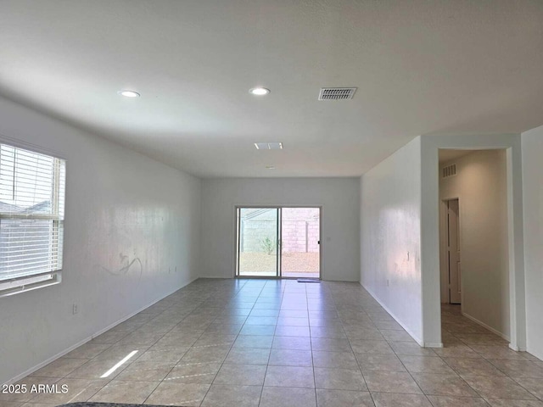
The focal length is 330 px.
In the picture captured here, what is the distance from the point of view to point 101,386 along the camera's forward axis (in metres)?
2.87

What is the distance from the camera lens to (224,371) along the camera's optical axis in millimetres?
3188

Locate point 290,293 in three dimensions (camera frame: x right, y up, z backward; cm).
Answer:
(39, -187, -675)

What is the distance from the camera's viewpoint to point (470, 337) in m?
4.27

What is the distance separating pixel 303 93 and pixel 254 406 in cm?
255

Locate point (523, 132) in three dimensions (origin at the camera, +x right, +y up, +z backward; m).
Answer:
(2.99, 0.84, -3.86)

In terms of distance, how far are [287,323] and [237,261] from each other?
4.10 metres

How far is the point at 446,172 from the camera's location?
589 cm

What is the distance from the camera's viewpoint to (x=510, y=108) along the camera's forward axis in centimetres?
300

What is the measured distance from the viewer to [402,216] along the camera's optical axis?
472 centimetres

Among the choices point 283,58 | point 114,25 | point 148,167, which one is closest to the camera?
point 114,25

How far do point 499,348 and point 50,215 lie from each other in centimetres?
525

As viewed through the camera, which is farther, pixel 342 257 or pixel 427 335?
pixel 342 257

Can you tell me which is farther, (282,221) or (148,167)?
(282,221)

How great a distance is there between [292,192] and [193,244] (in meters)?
2.84

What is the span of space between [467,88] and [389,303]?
12.5 feet

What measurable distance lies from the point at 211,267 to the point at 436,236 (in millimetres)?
6000

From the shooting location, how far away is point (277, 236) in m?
8.65

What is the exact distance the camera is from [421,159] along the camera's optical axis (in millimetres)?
4039

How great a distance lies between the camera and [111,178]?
446cm

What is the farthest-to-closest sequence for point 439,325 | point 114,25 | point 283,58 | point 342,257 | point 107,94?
point 342,257 > point 439,325 > point 107,94 > point 283,58 > point 114,25

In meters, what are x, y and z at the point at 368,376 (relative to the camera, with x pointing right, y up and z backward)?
(0.93, -1.65, -3.13)
